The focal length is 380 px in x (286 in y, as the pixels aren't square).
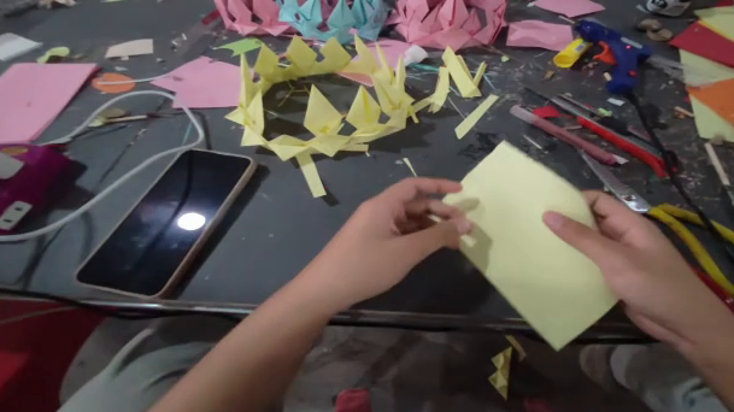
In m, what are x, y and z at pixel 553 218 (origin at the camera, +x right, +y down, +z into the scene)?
(0.121, 0.012, 0.242)

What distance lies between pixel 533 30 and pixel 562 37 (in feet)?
0.14

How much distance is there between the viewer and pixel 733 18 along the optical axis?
0.40m

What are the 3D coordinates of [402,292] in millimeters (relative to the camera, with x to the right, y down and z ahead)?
(28, 82, 309)

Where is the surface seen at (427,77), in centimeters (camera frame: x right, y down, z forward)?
(6.9, -19.6, 41.0)

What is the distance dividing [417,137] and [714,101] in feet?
1.11

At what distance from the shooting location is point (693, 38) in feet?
1.29

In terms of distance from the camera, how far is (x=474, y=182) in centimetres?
30.1

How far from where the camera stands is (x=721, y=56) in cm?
37.6

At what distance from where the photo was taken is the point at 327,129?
0.35 metres

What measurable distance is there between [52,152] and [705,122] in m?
0.64

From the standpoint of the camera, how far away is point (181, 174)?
37.4cm

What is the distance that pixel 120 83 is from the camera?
45.1 cm

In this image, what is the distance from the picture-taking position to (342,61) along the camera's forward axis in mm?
400

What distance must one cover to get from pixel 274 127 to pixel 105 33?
33.3 centimetres

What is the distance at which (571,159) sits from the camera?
33.7cm

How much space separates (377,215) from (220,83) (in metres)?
0.33

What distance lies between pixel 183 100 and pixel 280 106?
4.12 inches
